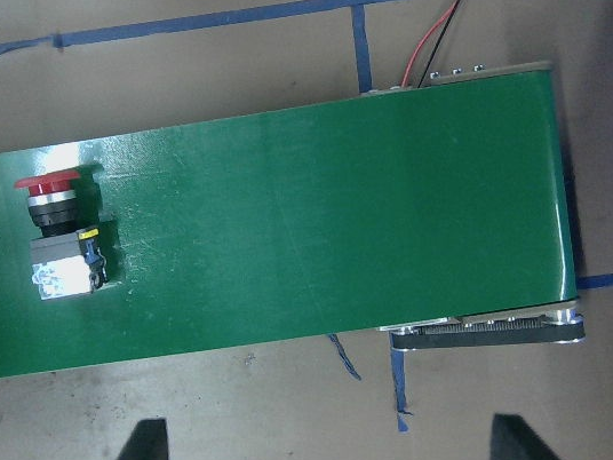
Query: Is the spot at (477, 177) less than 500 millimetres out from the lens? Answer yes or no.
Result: yes
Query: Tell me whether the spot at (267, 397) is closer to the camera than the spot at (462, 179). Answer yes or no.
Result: no
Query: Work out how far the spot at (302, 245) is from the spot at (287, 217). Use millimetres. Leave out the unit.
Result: 21
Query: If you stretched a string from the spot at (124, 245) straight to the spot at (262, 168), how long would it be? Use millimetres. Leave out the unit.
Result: 105
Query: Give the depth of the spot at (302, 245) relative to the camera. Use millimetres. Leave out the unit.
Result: 349
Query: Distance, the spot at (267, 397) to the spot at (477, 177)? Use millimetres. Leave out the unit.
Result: 233
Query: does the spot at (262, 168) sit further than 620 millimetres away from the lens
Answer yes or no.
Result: no
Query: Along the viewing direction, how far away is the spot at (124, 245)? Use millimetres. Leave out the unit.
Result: 350
